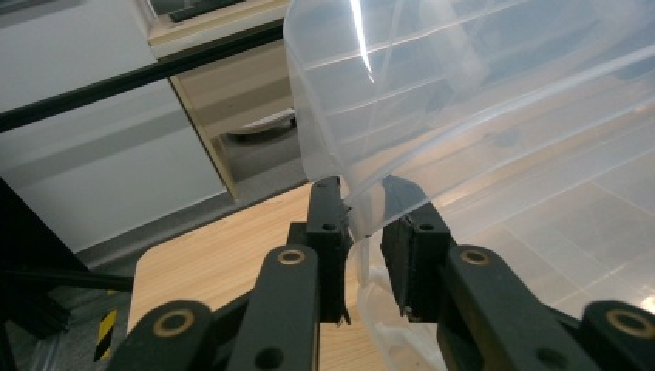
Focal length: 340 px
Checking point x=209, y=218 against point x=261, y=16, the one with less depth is point x=261, y=16.
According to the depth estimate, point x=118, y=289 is 1.20 m from the camera.
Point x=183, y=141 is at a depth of 1.32 m.
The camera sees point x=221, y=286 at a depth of 0.39 m.
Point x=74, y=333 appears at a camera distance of 1.15 m.
